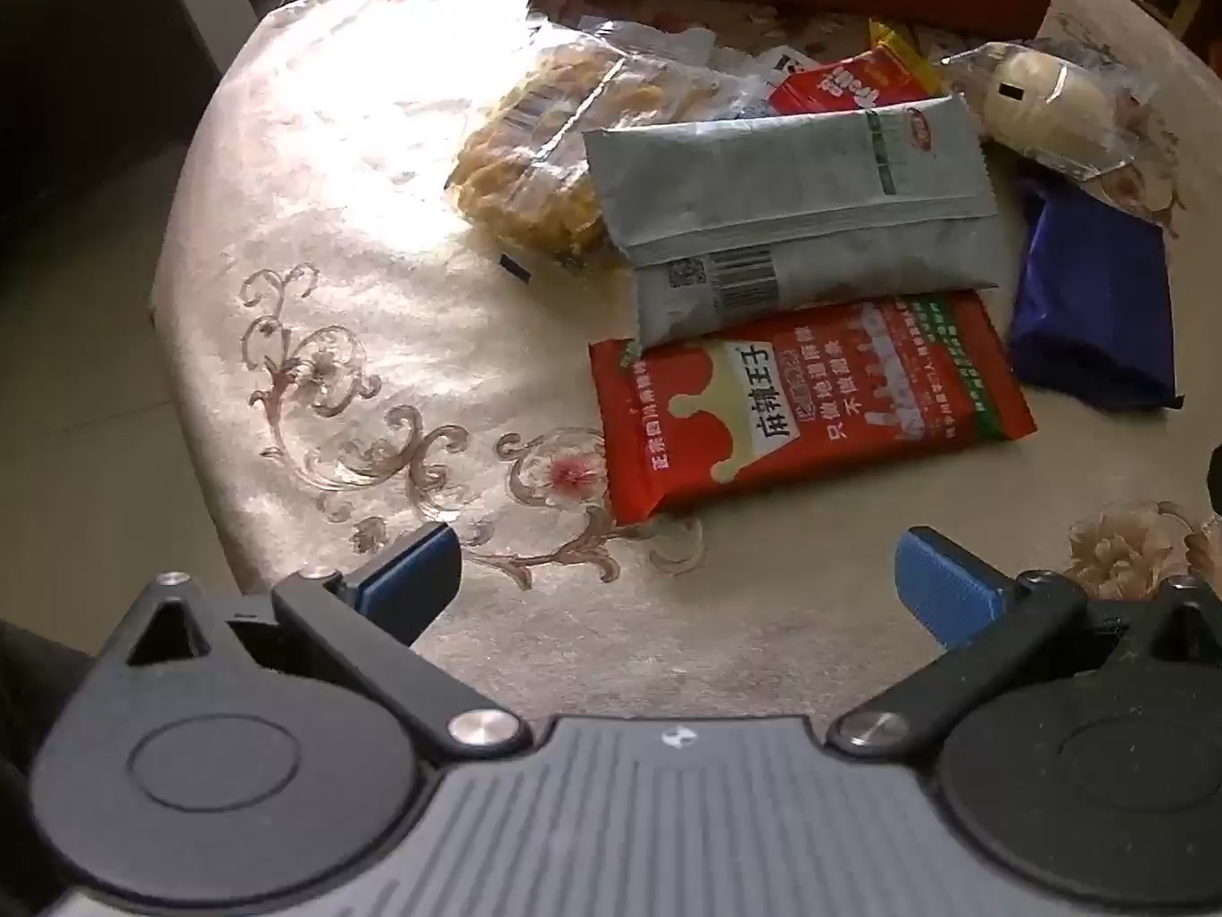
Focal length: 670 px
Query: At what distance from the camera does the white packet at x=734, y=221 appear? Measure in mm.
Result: Estimated at 196 mm.
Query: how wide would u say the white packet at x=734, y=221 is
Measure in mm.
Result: 60 mm
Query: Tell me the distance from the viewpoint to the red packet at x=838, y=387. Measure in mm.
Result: Its depth is about 197 mm.
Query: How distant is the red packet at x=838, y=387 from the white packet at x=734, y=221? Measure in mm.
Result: 59 mm
